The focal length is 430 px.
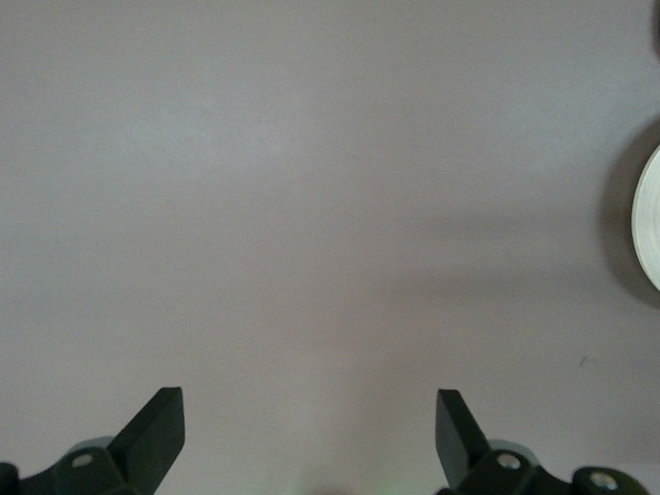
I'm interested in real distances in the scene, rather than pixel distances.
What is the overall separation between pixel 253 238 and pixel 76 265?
0.274 m

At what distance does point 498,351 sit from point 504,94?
36.9 cm

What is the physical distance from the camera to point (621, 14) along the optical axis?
54.9cm

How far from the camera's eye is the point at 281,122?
23.44 inches

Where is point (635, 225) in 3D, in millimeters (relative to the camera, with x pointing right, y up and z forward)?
(405, 29, 558)

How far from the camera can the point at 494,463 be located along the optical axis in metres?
0.105

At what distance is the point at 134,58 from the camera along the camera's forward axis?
592 mm

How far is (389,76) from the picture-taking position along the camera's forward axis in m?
0.577

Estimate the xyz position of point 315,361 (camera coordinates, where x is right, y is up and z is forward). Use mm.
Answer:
(-23, -175, 656)

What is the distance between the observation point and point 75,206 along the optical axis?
0.633 m

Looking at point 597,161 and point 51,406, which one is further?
point 51,406

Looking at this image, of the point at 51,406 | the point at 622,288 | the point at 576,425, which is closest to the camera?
the point at 622,288

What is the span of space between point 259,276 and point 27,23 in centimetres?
46.7

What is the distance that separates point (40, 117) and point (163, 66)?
195mm

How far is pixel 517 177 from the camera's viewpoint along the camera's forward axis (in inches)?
23.31

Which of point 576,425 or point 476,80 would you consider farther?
point 576,425

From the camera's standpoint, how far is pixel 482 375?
646 mm

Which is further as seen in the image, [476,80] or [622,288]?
[622,288]

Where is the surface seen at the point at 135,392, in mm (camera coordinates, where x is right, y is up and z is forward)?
(-310, -232, 683)

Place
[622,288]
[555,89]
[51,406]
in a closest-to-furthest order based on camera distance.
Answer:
[555,89] → [622,288] → [51,406]

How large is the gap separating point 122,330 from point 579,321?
69.2cm

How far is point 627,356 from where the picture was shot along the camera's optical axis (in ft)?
2.064

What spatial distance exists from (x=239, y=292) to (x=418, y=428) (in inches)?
13.75
